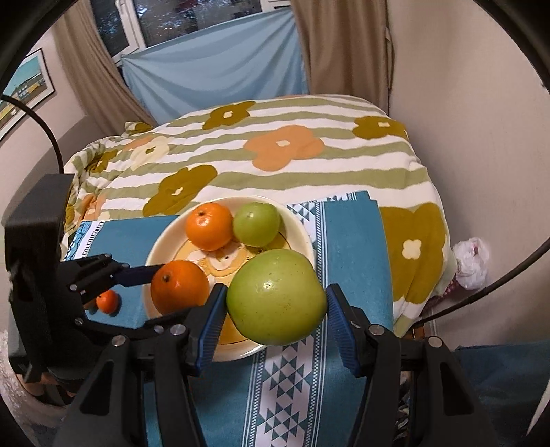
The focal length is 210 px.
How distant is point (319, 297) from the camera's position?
0.324ft

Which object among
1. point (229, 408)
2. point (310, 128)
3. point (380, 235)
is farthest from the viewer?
point (310, 128)

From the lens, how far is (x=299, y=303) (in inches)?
3.66

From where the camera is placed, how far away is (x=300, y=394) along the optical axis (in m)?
0.154

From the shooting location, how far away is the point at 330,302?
103 mm

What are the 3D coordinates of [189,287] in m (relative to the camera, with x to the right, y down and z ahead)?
(-0.073, 0.044, 0.164)

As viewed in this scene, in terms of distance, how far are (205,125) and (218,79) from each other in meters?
0.519

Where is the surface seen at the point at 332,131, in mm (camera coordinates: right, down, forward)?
(217, -393, 713)

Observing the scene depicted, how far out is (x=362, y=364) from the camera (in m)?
0.059

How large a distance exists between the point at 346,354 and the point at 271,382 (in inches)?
5.33

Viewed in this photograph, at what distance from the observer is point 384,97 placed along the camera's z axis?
927 millimetres

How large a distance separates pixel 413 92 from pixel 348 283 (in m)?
1.024

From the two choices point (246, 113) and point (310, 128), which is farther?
point (246, 113)

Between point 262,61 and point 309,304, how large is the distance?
1476 mm

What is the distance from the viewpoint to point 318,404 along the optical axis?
145 millimetres

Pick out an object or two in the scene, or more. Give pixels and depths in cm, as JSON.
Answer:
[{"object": "large green apple", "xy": [275, 296], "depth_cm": 9.4}]

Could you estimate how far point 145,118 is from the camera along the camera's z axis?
4.095 ft

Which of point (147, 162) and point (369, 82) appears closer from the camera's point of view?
point (147, 162)
